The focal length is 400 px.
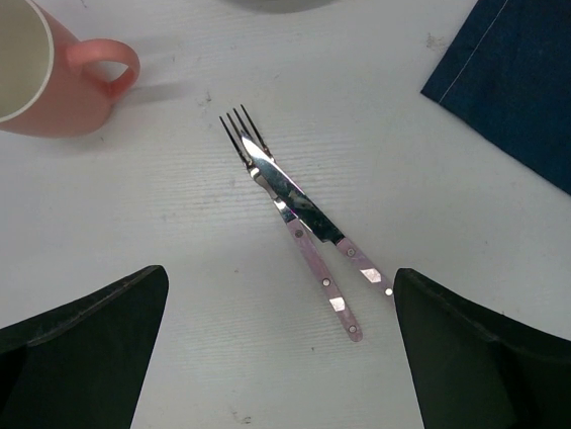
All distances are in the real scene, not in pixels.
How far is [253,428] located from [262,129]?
25.5 cm

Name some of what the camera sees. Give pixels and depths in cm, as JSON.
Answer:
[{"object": "table", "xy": [179, 202], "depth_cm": 33.2}, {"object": "pink-handled fork", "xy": [320, 279], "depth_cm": 32.4}, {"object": "pink mug", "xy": [30, 67], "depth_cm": 25.8}]

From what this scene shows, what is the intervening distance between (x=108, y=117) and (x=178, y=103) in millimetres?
60

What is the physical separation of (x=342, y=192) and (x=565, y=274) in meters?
0.202

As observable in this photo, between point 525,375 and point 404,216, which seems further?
point 404,216

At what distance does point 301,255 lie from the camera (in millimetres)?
330

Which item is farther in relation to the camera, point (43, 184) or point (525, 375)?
point (43, 184)

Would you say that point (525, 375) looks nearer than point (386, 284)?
Yes

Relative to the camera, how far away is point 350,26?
32.7 cm

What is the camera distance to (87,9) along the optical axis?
333 millimetres

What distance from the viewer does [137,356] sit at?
12.4 centimetres

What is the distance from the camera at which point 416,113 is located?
1.069 ft

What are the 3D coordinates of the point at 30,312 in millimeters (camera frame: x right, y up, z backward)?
(-218, -84, -337)

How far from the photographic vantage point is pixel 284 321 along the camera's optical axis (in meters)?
0.331

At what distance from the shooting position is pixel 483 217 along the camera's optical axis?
0.325 meters

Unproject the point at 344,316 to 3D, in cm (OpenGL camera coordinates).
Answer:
(4.9, -8.4, -32.4)

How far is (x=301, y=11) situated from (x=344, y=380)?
0.310 m

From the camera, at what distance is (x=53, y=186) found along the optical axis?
1.100 ft
